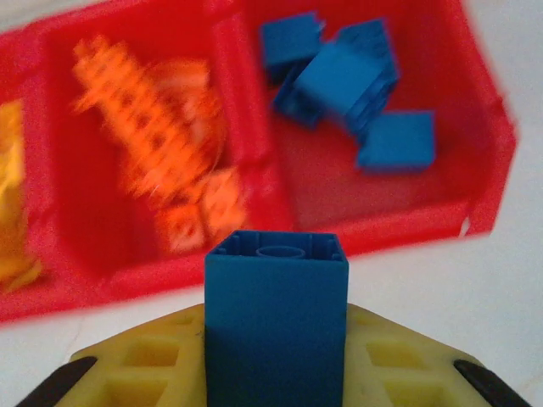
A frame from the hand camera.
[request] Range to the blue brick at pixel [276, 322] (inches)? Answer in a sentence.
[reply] The range from the camera to the blue brick at pixel [276, 322] is 2.6 inches.
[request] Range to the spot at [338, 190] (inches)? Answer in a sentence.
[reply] The range from the camera to the spot at [338, 190] is 9.1 inches.
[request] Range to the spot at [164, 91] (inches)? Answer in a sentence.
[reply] The range from the camera to the spot at [164, 91] is 9.2 inches.
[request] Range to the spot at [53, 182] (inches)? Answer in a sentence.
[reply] The range from the camera to the spot at [53, 182] is 7.2 inches.
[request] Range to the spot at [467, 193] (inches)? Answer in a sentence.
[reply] The range from the camera to the spot at [467, 193] is 7.3 inches.
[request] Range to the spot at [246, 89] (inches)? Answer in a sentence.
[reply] The range from the camera to the spot at [246, 89] is 6.8 inches.
